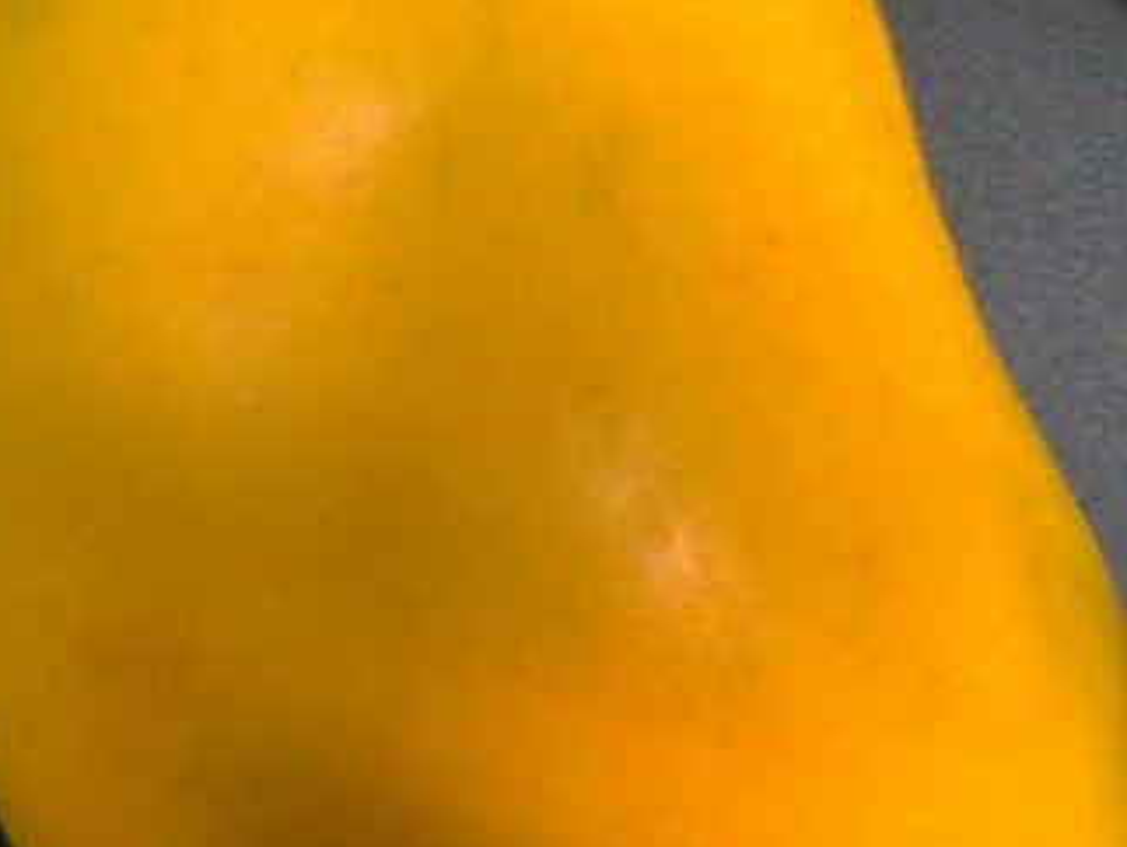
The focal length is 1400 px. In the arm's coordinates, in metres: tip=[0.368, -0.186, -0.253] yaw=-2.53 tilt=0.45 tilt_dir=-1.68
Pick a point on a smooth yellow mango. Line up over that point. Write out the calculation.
Smooth yellow mango: pixel (484, 376)
Going straight down, the gripper lands at: (624, 602)
Offset right in the image: about -0.020 m
Offset up in the image: about 0.025 m
Image right, in the arm's axes = (cos(yaw), sin(yaw)) = (cos(-2.53), sin(-2.53)) = (-0.819, -0.574)
Image up, in the arm's axes = (-sin(yaw), cos(yaw)) = (0.574, -0.819)
Move = offset right * image right + offset up * image up = -0.020 * (-0.819, -0.574) + 0.025 * (0.574, -0.819) = (0.031, -0.009) m
Goal = tip + move = (0.368, -0.186) + (0.031, -0.009) = (0.399, -0.195) m
Distance to move = sqrt(0.031^2 + (-0.009)^2) = 0.032 m
Lined up already (within 0.02 m)? 0.032 >= 0.02, so no
